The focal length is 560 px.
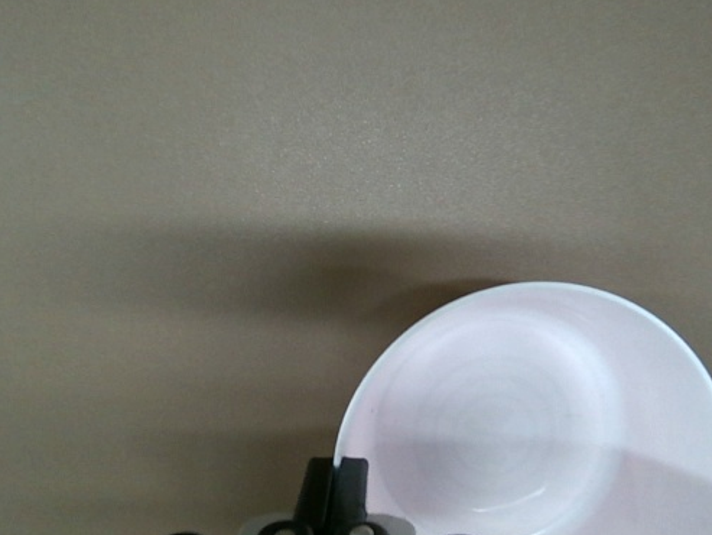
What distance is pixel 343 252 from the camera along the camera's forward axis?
195 mm

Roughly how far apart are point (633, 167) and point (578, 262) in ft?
0.120

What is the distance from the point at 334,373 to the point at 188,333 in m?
0.054

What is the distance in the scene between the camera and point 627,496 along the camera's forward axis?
0.173 meters

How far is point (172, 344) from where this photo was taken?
201 mm

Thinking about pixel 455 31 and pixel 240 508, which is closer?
pixel 455 31

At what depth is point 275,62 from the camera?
18.9cm

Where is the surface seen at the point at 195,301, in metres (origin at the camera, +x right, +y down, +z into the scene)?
(-0.056, 0.012, 0.199)

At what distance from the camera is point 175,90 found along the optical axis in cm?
19.2

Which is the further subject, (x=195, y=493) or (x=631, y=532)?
(x=195, y=493)

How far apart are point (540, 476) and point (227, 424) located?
113mm

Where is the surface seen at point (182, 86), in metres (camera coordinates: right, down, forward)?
(-0.058, -0.061, 0.191)

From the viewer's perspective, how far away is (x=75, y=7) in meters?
0.190

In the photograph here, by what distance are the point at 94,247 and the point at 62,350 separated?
1.56 inches

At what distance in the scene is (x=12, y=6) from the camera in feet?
0.626

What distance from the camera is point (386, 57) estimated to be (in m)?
0.187

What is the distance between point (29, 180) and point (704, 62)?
23.2 cm

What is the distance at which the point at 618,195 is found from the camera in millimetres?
188

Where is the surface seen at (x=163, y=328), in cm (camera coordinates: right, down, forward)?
(-6.8, 2.2, 20.0)
